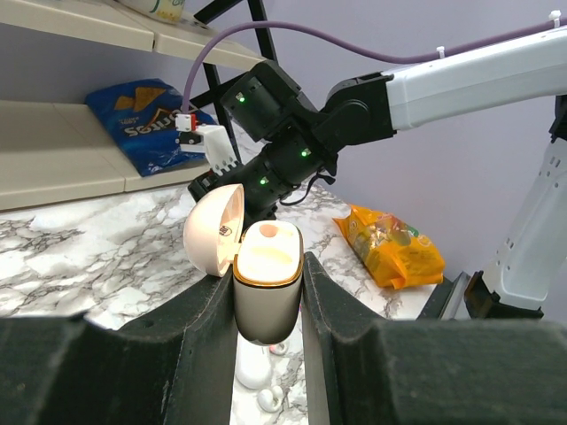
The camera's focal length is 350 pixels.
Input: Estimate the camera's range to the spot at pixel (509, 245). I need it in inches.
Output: 16.1 inches
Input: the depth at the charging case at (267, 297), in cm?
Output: 9.6 centimetres
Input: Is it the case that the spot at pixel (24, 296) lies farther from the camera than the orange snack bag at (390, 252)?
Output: no
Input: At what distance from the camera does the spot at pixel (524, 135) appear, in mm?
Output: 646 millimetres
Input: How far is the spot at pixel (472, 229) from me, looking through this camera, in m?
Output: 0.731 metres
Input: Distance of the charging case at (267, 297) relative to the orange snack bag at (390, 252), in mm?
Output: 527 millimetres
